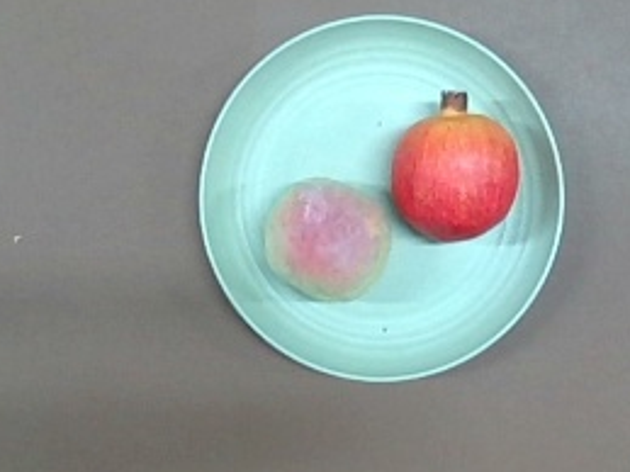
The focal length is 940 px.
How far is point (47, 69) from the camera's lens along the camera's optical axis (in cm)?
62.0

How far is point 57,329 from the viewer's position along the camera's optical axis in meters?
0.628

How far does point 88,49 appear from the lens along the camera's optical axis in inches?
24.30

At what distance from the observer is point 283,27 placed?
60.6 centimetres

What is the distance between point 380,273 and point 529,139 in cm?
12.8

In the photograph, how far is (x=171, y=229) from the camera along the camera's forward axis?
619 millimetres

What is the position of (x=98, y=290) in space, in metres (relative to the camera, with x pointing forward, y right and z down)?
(0.625, -0.140, 0.036)

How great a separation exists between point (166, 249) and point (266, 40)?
0.486ft

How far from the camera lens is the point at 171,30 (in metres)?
0.612

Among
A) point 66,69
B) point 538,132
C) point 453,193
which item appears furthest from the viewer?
point 66,69

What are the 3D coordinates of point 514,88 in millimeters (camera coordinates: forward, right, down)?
(581, 124, -91)

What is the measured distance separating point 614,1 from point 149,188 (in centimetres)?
31.8

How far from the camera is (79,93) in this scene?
61.9cm

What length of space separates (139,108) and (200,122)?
0.040 m

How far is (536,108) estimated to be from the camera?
57.8 centimetres

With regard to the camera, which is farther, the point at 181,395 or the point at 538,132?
the point at 181,395

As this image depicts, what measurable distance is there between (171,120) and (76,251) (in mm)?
105

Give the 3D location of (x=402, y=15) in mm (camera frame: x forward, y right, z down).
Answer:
(599, 56, -138)

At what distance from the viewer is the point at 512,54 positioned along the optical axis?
0.594 m

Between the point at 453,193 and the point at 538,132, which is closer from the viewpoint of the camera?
the point at 453,193

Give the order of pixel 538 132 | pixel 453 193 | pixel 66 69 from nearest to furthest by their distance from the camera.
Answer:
pixel 453 193
pixel 538 132
pixel 66 69

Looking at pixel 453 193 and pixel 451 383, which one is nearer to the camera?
pixel 453 193

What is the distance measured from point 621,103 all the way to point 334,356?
24.3 centimetres
